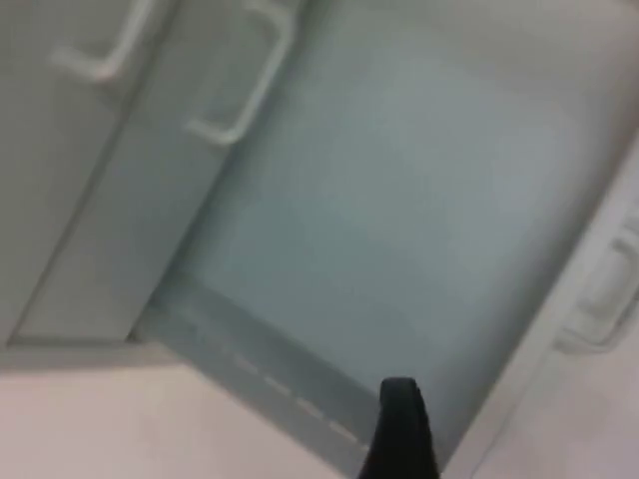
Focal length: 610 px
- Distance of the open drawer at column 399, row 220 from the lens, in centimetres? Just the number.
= 39.2
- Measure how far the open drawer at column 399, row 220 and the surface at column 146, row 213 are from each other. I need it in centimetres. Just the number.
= 17.0
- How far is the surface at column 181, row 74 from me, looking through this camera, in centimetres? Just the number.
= 25.5
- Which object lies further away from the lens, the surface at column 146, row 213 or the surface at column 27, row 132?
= surface at column 146, row 213
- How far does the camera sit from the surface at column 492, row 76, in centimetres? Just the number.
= 38.5
